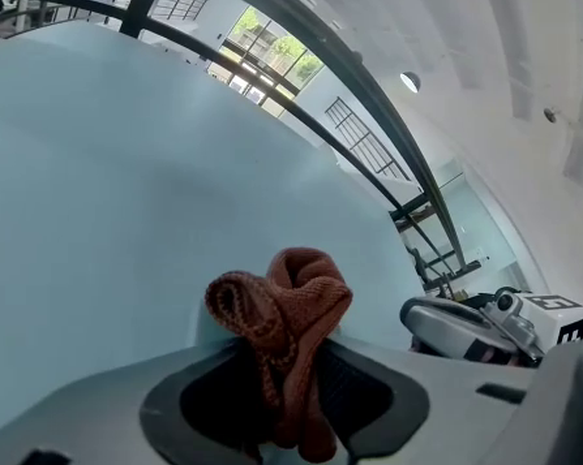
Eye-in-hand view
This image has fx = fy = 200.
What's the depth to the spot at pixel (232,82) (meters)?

Around 5.339 m.

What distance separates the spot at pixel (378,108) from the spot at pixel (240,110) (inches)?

Around 19.1 in.

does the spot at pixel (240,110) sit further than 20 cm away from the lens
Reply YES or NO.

YES.

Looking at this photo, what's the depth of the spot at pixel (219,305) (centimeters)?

Around 8.5 cm.

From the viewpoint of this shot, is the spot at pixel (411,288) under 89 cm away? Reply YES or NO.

YES.

